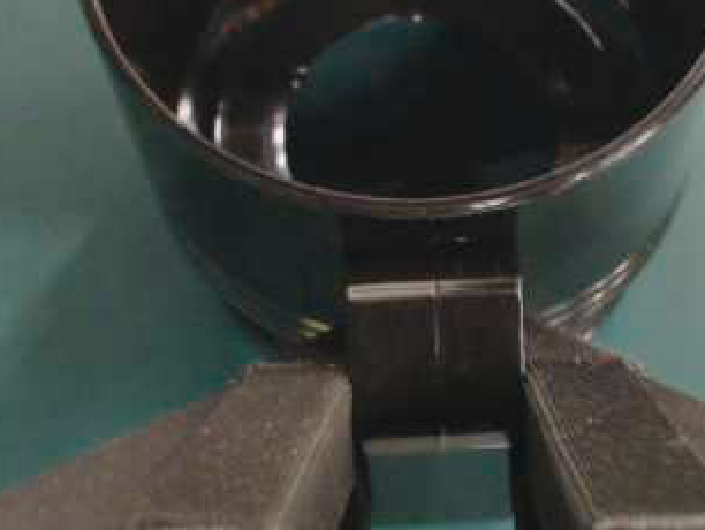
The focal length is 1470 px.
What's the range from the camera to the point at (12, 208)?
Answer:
The picture puts the point at (12, 208) at a depth of 8.5 inches.
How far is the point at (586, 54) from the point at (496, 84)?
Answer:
A straight line from the point at (586, 54) to the point at (496, 84) would be 0.5 inches long.
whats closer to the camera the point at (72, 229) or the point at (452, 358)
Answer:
From the camera's viewpoint, the closer of the point at (72, 229) and the point at (452, 358) is the point at (452, 358).
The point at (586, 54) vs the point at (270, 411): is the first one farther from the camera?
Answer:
yes
